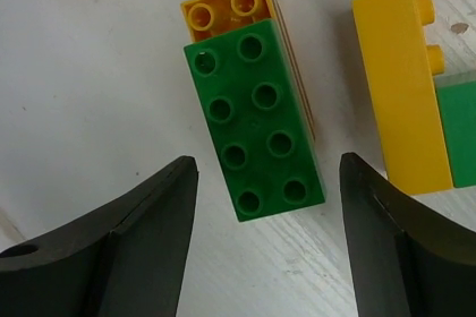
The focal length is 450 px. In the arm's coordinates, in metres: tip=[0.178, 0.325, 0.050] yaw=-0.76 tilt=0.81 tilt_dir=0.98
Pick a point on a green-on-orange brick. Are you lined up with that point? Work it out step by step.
Green-on-orange brick: pixel (253, 120)
Where the gripper would land, going straight down: (267, 164)
Offset right in the image ~ -0.004 m
Offset up in the image ~ 0.014 m
Image right, in the arm's axes = (cos(yaw), sin(yaw)) = (cos(-0.76), sin(-0.76)) = (0.725, -0.689)
Image up, in the arm's axes = (-sin(yaw), cos(yaw)) = (0.689, 0.725)
Move = offset right * image right + offset up * image up = -0.004 * (0.725, -0.689) + 0.014 * (0.689, 0.725) = (0.007, 0.013) m
New position = tip + move = (0.178, 0.325) + (0.007, 0.013) = (0.185, 0.338) m
Distance to move = sqrt(0.007**2 + 0.013**2) = 0.015 m
Lined up (within 0.02 m)? 0.015 < 0.02, so yes
